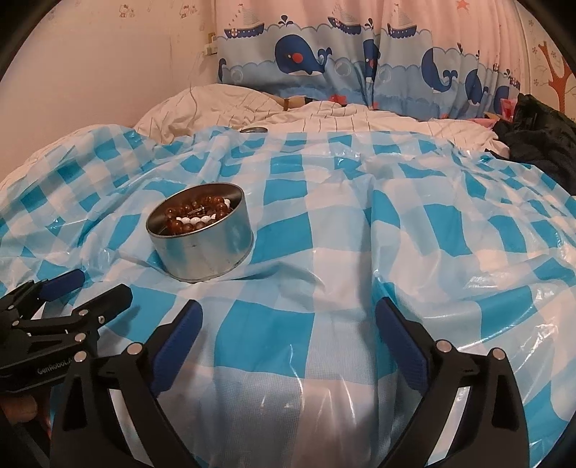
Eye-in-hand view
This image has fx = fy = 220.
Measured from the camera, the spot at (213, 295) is 6 inches away.
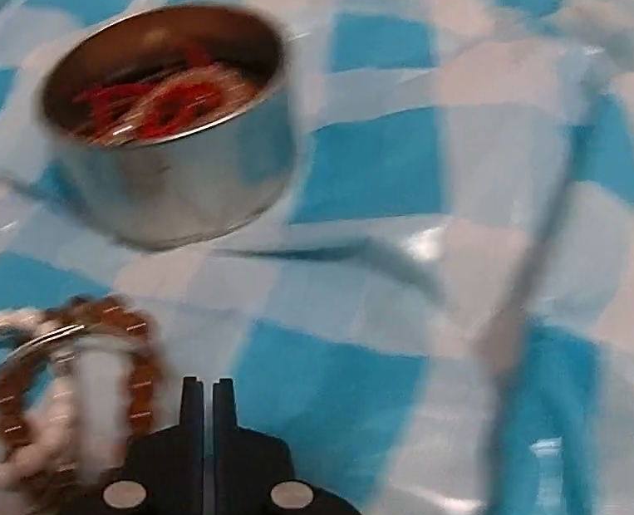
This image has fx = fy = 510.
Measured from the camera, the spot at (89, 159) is 6 inches away.
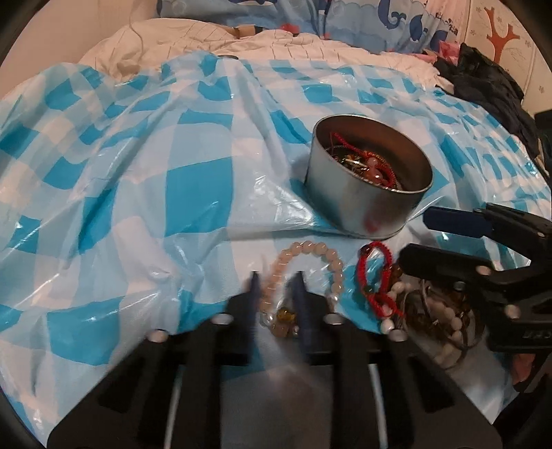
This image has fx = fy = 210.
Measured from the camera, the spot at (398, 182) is 7 inches away.
